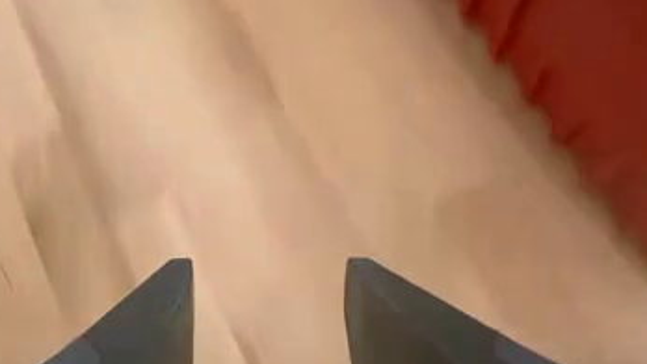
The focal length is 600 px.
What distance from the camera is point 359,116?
0.391m

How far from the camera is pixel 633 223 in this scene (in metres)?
0.356

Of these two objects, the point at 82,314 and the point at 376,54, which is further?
the point at 376,54

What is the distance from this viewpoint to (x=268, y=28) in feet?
1.354

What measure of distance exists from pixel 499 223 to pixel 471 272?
0.033 metres

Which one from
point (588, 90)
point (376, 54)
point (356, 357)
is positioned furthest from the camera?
point (376, 54)

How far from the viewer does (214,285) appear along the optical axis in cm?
36.0

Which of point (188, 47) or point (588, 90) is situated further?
point (188, 47)

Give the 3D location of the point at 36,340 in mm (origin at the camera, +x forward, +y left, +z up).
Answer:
(349, 177, -98)

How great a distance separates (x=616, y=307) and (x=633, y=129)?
11.3 centimetres

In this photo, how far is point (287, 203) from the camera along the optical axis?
1.229 feet

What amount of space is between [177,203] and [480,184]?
184 mm

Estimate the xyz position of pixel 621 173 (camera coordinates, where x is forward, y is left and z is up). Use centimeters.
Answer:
(33.2, -14.7, 0.4)

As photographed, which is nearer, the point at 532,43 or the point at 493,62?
the point at 532,43

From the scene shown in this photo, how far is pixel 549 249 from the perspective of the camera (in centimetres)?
36.5

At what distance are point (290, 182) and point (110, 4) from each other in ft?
0.631

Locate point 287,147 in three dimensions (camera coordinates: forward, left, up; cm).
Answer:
(38.5, 2.5, 2.2)

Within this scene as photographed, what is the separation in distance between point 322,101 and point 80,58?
0.175 m

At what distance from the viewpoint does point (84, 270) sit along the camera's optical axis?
1.188 feet

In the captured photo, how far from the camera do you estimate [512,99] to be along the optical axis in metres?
0.393

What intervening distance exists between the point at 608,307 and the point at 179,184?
25.4 cm

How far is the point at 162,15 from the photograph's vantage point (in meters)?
0.418

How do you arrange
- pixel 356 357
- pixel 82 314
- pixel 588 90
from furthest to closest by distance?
pixel 82 314, pixel 588 90, pixel 356 357
